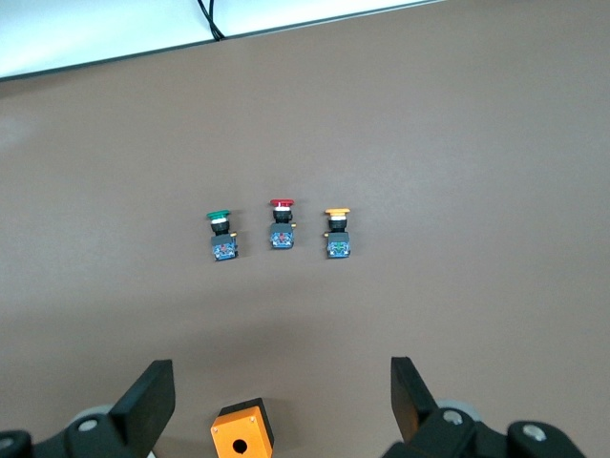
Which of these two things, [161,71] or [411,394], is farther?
[161,71]

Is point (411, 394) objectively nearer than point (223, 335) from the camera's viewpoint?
Yes

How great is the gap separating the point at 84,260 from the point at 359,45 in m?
0.586

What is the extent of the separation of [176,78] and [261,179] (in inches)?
8.82

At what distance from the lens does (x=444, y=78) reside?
598 millimetres

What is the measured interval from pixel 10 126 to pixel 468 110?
77.4 centimetres

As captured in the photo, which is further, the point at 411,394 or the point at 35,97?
the point at 35,97

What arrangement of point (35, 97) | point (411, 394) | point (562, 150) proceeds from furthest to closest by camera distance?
point (35, 97) → point (562, 150) → point (411, 394)

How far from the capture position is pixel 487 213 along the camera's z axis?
0.596 meters

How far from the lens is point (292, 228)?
23.99 inches

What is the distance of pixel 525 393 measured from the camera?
592 millimetres

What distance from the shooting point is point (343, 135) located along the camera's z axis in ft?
1.989

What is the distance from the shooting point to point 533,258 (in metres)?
0.592

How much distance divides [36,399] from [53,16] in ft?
2.071

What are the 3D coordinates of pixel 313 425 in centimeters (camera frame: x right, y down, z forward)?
(1.4, 32.6, 60.8)

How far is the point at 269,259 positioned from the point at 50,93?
1.547ft

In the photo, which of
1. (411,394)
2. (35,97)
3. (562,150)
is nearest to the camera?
(411,394)

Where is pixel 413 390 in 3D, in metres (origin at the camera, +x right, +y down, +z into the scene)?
(0.036, 0.053, 0.120)

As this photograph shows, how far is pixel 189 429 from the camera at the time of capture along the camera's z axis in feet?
2.024

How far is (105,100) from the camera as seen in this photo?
2.051 feet

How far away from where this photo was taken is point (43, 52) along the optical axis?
614mm

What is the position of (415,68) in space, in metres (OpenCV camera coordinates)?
(0.181, -0.263, 0.600)

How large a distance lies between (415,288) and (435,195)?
0.156 meters
